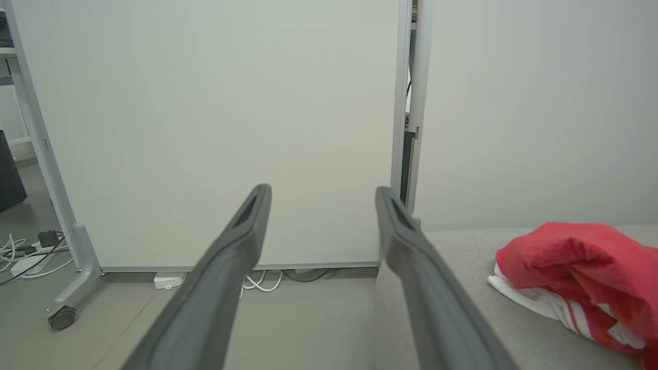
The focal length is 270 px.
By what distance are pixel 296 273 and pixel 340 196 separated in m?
0.350

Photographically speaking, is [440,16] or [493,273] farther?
[440,16]

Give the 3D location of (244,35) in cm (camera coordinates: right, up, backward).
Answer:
(-20.3, 35.7, -61.9)

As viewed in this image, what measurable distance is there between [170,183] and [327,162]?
45.5cm

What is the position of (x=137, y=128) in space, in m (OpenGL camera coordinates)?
(-0.517, 0.152, -0.694)

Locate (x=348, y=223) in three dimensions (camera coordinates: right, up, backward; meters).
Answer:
(0.056, -0.117, -0.805)

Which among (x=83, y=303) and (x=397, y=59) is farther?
(x=83, y=303)

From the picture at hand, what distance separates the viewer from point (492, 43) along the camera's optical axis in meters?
0.625

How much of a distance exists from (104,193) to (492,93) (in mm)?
1117

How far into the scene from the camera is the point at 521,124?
698 millimetres

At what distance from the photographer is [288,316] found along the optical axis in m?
0.763

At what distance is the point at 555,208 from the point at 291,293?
2.791 ft

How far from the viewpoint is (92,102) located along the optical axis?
668mm

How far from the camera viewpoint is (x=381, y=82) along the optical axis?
26.05 inches

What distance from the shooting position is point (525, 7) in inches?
23.42

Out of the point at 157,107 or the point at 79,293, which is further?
the point at 79,293

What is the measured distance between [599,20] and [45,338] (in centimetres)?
166.6

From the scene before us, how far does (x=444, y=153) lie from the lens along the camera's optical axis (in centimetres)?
73.0

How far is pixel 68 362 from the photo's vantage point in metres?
0.620

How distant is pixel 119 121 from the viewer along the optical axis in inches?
27.05

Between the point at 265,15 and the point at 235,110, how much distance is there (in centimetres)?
23.5

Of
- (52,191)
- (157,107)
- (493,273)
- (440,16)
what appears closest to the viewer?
(493,273)

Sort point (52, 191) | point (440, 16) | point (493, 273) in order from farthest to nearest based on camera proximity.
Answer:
point (52, 191) → point (440, 16) → point (493, 273)
